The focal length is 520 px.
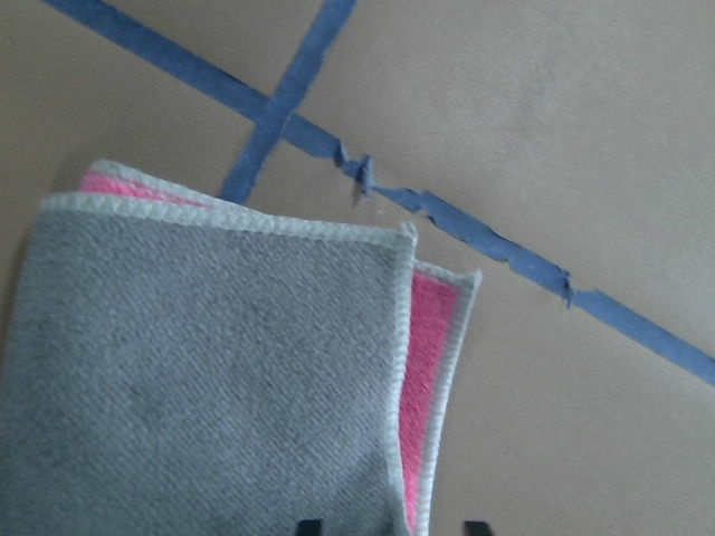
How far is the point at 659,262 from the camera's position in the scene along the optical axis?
210 millimetres

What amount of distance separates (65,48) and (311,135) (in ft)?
0.277

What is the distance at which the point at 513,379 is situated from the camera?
201mm

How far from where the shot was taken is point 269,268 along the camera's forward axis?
0.552 ft

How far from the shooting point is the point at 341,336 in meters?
0.171

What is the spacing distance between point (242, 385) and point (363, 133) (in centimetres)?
9.7

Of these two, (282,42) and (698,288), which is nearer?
(282,42)

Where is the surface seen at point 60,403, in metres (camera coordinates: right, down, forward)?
(-0.085, 0.038, 0.149)

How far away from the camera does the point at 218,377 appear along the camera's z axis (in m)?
0.163

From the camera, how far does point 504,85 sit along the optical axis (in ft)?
0.644

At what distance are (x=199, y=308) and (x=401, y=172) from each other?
0.086 metres

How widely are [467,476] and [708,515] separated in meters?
0.112

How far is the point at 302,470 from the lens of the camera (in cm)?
16.6

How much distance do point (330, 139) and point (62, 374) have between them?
113 millimetres

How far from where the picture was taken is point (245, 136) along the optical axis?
18.0 centimetres

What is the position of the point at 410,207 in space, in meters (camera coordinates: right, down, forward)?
(0.019, -0.024, 0.191)

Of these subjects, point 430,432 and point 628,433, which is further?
point 628,433

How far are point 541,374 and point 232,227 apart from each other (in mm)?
129

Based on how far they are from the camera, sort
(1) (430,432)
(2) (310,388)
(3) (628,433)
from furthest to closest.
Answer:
(3) (628,433), (1) (430,432), (2) (310,388)

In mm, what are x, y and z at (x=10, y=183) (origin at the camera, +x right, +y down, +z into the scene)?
(-112, -28, 168)

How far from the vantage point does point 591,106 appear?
0.665 feet

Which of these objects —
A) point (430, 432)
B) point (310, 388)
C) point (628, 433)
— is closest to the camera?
point (310, 388)

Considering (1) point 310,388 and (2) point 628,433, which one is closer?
(1) point 310,388
